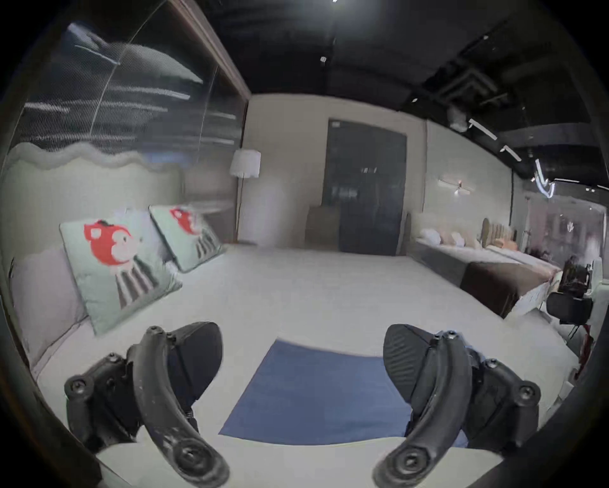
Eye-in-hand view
the point at (236, 228) observed depth ... 2.72 m
the point at (349, 132) depth estimate ... 2.56 m
true distance the point at (349, 132) to the point at (369, 329) ... 2.98 m
dist the point at (236, 228) to the point at (343, 254) ... 1.98 m
estimated 3D distance, the point at (451, 289) to the point at (285, 334) ... 0.91 m
the point at (445, 176) camera depth ... 2.64 m
the point at (451, 289) distance to camera ... 0.76 m
